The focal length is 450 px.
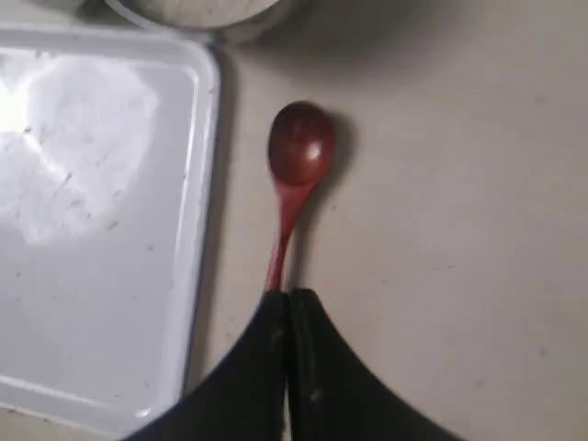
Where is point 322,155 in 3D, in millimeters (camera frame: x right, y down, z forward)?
(17, -26, 254)

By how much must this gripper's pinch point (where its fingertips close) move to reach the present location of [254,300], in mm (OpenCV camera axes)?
(-23, 28, 151)

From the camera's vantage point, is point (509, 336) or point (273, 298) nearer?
point (273, 298)

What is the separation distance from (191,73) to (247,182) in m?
0.075

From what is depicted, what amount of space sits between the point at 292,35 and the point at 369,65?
1.97 inches

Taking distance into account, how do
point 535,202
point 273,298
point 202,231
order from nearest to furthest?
point 273,298, point 535,202, point 202,231

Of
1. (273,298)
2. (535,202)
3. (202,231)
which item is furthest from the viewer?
(202,231)

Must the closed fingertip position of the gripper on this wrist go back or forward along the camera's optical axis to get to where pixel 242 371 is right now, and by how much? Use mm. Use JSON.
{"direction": "back", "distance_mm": 42}

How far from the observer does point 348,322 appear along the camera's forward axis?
260 mm

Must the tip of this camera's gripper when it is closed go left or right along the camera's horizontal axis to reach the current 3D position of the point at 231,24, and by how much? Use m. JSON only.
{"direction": "left", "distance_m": 0.030}

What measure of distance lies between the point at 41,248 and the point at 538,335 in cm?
30.1

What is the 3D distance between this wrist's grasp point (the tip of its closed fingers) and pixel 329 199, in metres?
0.150

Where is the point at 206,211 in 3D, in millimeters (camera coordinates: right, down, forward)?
(-53, 6, 275)

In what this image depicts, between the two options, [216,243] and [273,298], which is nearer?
[273,298]

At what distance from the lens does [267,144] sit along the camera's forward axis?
10.13 inches

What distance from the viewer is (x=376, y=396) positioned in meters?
0.071

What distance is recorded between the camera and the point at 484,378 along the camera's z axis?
0.247 meters

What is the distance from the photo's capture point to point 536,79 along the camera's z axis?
246mm

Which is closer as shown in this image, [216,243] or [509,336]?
[509,336]

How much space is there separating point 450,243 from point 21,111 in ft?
0.928

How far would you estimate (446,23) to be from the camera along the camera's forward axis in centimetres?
25.6

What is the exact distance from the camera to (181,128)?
280mm

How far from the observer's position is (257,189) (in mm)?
272

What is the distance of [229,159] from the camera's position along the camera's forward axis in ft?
0.906

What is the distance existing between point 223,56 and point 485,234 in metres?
0.185

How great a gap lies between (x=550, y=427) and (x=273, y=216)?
18.7cm

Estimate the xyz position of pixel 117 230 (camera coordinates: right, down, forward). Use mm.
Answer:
(-111, 18, 287)
